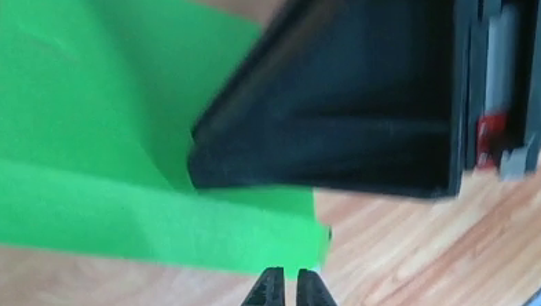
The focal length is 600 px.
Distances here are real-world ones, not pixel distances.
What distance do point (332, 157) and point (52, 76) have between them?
0.090 metres

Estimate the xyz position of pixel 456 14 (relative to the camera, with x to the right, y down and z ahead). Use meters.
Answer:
(0.042, -0.031, 0.137)

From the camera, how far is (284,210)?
8.61 inches

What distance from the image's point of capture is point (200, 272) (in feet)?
0.847

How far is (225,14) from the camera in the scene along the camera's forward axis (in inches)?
9.30

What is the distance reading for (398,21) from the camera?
149mm

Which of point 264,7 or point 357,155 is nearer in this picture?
point 357,155

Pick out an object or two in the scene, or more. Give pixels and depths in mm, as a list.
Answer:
- paper box (72, 108): 188 mm

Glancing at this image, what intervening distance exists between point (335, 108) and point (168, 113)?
67 mm

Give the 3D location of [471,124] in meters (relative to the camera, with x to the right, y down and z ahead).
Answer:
(0.052, -0.007, 0.154)

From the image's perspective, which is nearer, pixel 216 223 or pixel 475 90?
pixel 475 90

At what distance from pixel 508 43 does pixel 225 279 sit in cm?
16.5

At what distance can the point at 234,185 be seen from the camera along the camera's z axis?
0.612ft

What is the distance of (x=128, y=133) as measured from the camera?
0.639ft

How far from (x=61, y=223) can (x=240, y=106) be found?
0.065 metres

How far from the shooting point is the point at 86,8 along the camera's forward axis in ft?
0.673

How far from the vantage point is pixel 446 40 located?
14.5 centimetres

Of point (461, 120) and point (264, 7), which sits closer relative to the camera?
point (461, 120)
